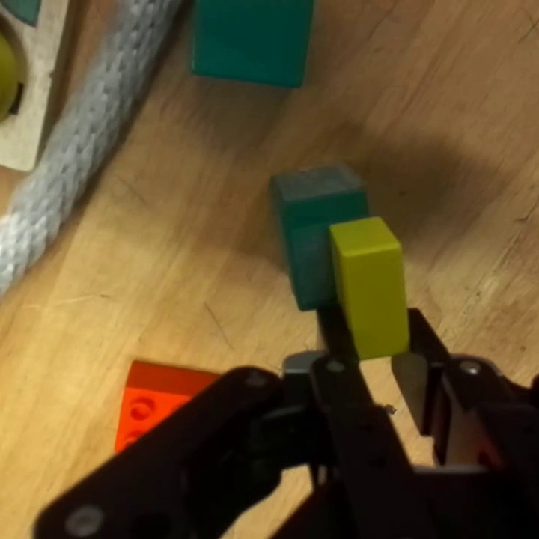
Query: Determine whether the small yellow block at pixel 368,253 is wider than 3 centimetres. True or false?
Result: false
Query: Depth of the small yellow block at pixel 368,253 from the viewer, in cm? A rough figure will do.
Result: 15 centimetres
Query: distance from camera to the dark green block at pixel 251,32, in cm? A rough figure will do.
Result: 16 centimetres
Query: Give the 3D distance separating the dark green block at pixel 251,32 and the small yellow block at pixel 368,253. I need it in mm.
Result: 73 millimetres
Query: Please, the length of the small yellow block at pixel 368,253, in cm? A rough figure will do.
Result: 4 centimetres
